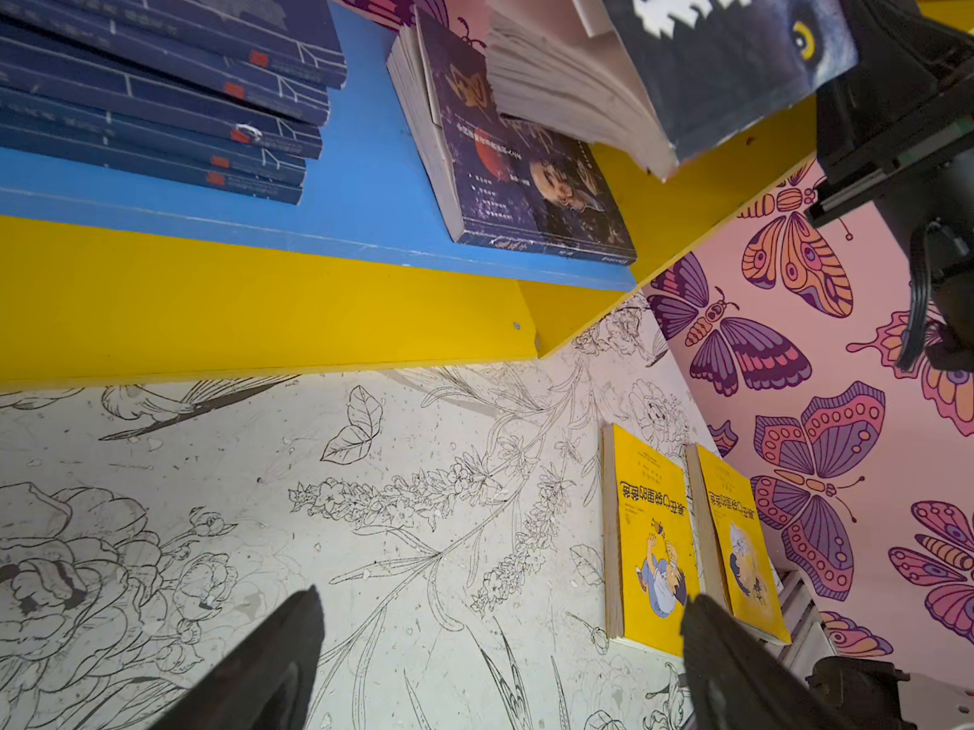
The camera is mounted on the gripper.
If the gripper moves 0.2m in the direction it points, is it still short of the top book at pixel 654,78, or not?
Answer:
no
If the gripper moves 0.5m in the direction it points, is it still short of the labelled book at pixel 518,182, or not?
Answer:
no
tell me up or down in the wrist image to point at the labelled book at pixel 518,182
Answer:
up
which way to nudge the arm for the labelled book at pixel 518,182, left or right
Answer:
right
Left of the end effector or right of it, where's the top book at pixel 654,78?
Answer:
right
